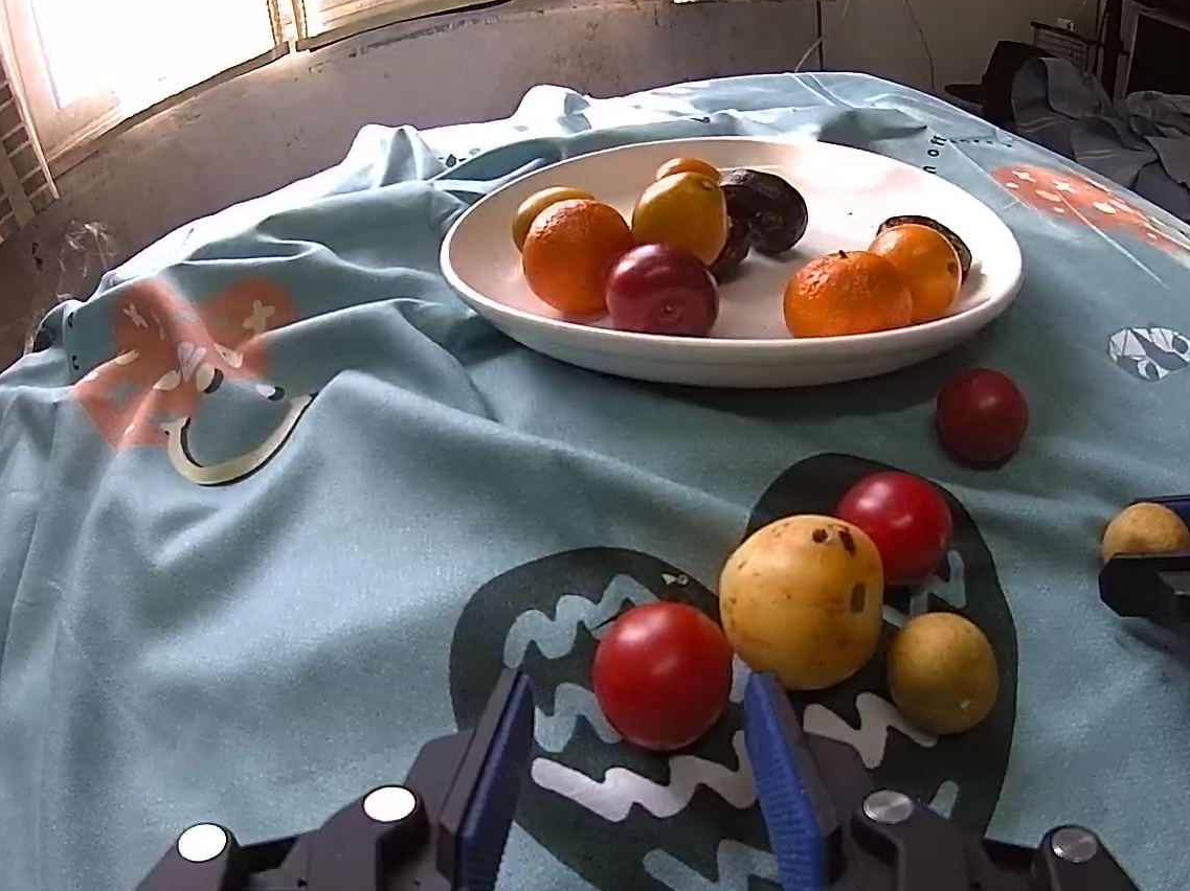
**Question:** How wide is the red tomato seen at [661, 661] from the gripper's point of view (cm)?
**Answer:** 2.9

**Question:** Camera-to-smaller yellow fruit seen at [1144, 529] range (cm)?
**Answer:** 13.6

